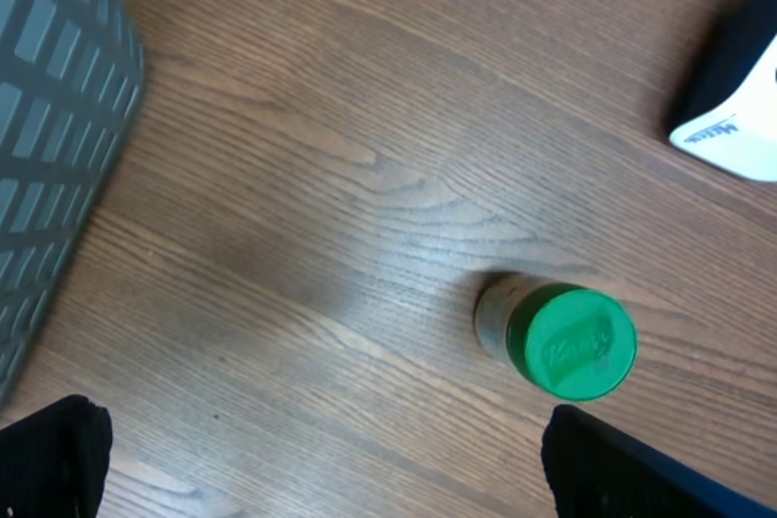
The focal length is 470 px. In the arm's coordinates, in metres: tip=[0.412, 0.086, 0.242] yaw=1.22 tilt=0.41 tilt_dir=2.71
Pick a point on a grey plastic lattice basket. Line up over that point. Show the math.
Grey plastic lattice basket: pixel (0, 79)
Spot straight below the gripper: (307, 289)
Gap right in the picture ≈ -0.112 m
Gap up in the picture ≈ 0.093 m
Picture right, in the arm's axes = (cos(yaw), sin(yaw)) = (cos(1.22), sin(1.22)) = (0.344, 0.939)
Picture up, in the arm's axes = (-sin(yaw), cos(yaw)) = (-0.939, 0.344)
Move = gap right * picture right + gap up * picture up = -0.112 * (0.344, 0.939) + 0.093 * (-0.939, 0.344) = (-0.126, -0.073) m
Target = tip + move = (0.412, 0.086) + (-0.126, -0.073) = (0.286, 0.013) m
Distance to move = sqrt((-0.126)^2 + (-0.073)^2) = 0.146 m
Lined up to begin with (within 0.02 m)? 0.146 >= 0.02, so no
